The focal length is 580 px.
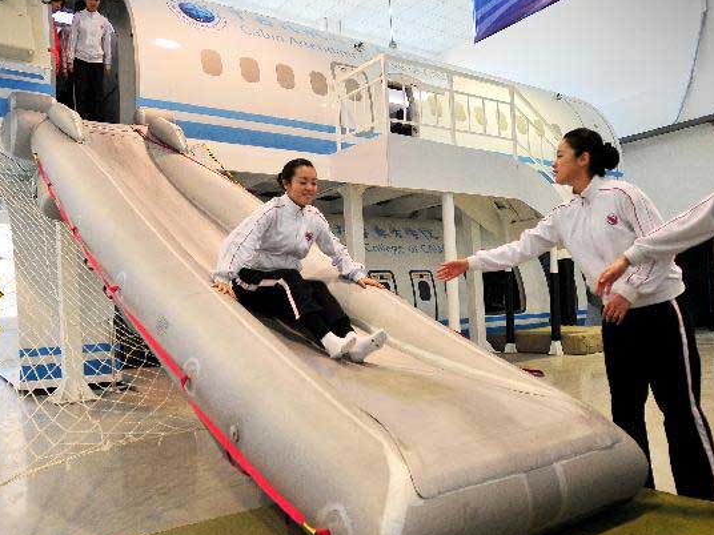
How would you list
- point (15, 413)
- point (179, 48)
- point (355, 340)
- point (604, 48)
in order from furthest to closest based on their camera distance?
point (179, 48)
point (15, 413)
point (604, 48)
point (355, 340)

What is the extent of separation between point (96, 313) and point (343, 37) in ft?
15.7

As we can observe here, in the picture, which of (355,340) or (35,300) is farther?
(35,300)

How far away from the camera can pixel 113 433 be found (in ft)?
12.3

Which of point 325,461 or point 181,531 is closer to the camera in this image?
point 325,461

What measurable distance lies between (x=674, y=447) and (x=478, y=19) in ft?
8.98

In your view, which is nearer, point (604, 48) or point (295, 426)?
point (295, 426)

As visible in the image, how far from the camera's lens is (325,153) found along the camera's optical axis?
6962 millimetres

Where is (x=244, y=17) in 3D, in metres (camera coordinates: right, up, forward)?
(-1.31, 2.83, 6.69)

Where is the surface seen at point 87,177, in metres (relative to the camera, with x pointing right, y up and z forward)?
(-1.43, 0.47, 2.95)

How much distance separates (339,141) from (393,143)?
81cm

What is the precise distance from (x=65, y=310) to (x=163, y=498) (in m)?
2.87

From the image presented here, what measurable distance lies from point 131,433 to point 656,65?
138 inches

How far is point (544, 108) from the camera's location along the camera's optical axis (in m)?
9.89

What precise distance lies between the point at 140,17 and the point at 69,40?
1071mm

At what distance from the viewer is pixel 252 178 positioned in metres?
6.19

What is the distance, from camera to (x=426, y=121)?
8.68 m

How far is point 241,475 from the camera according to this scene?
280 centimetres

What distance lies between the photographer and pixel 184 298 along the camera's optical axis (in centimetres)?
222

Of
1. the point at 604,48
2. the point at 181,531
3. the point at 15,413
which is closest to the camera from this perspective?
the point at 181,531

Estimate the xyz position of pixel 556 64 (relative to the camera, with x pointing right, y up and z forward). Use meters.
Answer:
(2.07, 2.14, 6.57)

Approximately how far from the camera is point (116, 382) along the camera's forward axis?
19.2ft

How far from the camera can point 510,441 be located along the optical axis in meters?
1.69
